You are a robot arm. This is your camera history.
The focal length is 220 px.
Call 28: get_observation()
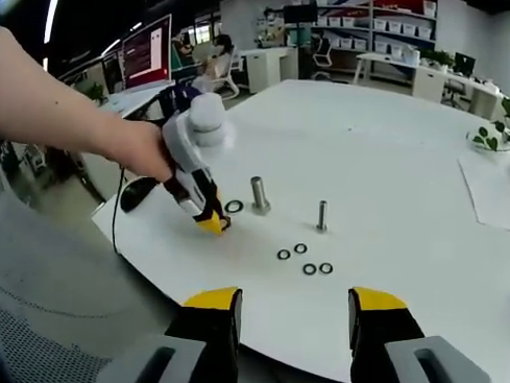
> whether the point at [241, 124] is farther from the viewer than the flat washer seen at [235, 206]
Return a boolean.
True
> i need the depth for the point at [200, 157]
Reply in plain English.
In this image, the depth of the point at [200, 157] is roughly 235 mm.
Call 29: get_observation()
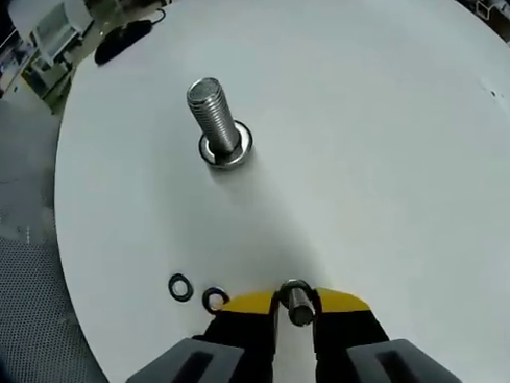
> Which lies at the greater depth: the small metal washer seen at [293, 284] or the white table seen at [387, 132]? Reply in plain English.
In terms of distance to the camera, between the small metal washer seen at [293, 284] and the white table seen at [387, 132] the larger belongs to the white table.
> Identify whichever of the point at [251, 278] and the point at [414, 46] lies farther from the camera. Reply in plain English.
In terms of distance to the camera, between the point at [251, 278] and the point at [414, 46] the larger belongs to the point at [414, 46].
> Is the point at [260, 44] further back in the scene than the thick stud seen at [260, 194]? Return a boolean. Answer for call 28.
True
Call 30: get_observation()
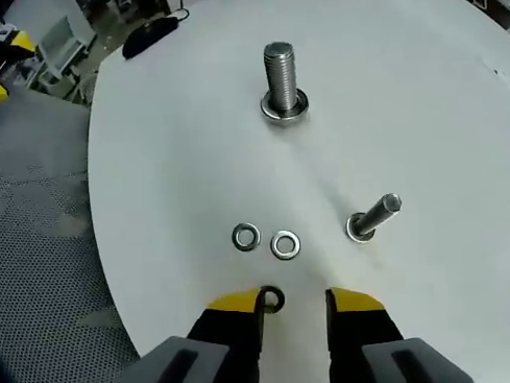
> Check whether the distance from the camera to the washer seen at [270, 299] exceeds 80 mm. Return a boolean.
True
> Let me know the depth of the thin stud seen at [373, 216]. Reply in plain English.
From where the picture was taken, the thin stud seen at [373, 216] is about 95 mm away.
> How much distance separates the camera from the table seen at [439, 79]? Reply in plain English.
The depth at the table seen at [439, 79] is 160 mm.
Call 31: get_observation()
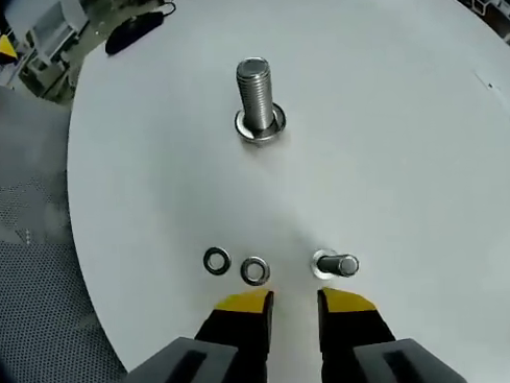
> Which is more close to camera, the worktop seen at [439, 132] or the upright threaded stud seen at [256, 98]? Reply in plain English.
Between the worktop seen at [439, 132] and the upright threaded stud seen at [256, 98], the one more in the foreground is the upright threaded stud.
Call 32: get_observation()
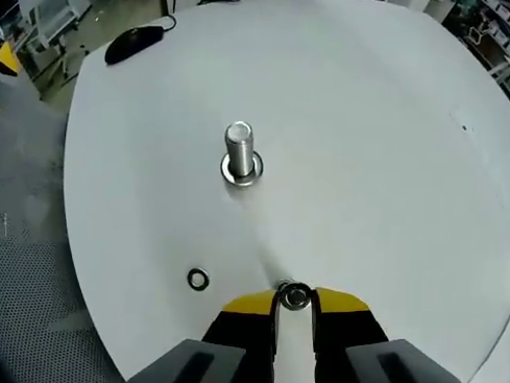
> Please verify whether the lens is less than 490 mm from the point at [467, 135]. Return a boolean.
True
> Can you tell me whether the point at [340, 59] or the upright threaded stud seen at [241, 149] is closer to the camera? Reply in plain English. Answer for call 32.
Looking at the point at [340, 59] and the upright threaded stud seen at [241, 149], the camera sits closer to the upright threaded stud seen at [241, 149].
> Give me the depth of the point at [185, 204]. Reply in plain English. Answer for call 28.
From the lens, the point at [185, 204] is about 276 mm away.
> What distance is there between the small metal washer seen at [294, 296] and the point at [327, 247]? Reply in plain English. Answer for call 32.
The actual distance between the small metal washer seen at [294, 296] and the point at [327, 247] is close to 78 mm.
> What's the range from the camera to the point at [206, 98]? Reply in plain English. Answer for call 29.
The distance between the camera and the point at [206, 98] comes out to 98 mm.
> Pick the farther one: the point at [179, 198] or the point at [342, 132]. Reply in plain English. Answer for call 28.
Comparing how far the point at [179, 198] and the point at [342, 132] are from the camera, the farther is the point at [342, 132].
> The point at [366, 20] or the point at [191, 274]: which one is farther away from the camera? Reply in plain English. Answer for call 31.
Of the two, the point at [366, 20] and the point at [191, 274], the farther is the point at [366, 20].
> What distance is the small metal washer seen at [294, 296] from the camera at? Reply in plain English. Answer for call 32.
The estimated depth of the small metal washer seen at [294, 296] from the camera is 115 mm.
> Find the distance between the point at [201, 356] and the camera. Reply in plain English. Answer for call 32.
The camera sees the point at [201, 356] at a depth of 51 mm.
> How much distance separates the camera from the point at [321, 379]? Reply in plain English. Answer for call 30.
From the lens, the point at [321, 379] is about 101 mm away.
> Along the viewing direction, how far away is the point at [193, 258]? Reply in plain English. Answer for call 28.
The point at [193, 258] is at a depth of 336 mm.
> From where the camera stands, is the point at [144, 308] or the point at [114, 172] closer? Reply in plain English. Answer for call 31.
Out of the point at [144, 308] and the point at [114, 172], closest to the camera is the point at [144, 308].
